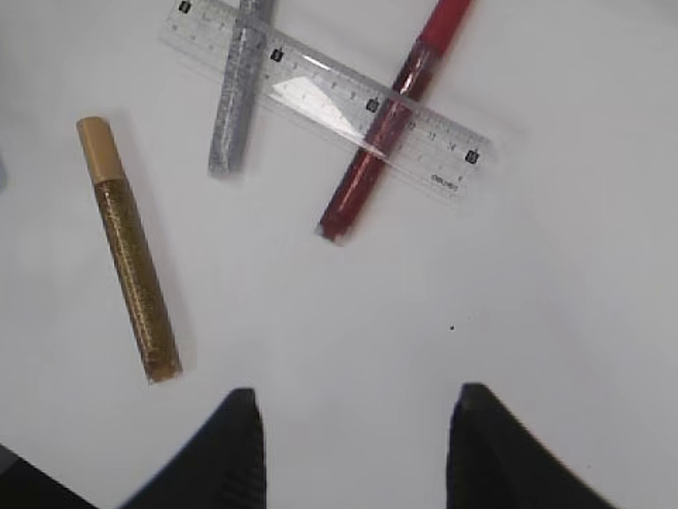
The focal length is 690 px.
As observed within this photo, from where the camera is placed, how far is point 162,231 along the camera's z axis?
34.0 cm

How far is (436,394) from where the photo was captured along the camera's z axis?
31.2cm

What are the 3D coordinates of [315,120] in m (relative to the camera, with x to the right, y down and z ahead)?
(-0.011, -0.063, 0.327)

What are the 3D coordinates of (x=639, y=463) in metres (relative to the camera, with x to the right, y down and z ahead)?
(0.129, 0.090, 0.295)

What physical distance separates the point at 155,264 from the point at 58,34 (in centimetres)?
12.6

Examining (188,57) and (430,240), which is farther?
(188,57)

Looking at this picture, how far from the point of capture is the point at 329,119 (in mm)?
313

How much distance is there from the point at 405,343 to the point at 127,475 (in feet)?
0.492

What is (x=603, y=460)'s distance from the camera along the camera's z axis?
0.298m

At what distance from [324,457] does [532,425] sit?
95 mm

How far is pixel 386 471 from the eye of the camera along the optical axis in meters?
0.315

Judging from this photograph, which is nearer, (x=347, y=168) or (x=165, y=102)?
(x=347, y=168)

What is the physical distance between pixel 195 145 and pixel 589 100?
0.184 metres

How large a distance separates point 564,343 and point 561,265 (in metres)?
0.034

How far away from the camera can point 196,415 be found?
33.3 centimetres

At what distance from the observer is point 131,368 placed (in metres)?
0.340

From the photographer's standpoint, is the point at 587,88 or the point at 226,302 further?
the point at 226,302

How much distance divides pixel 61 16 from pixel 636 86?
0.910 ft

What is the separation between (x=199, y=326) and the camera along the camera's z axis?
1.097ft

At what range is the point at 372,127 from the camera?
308 mm

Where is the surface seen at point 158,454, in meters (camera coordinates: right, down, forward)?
(-0.087, 0.096, 0.336)
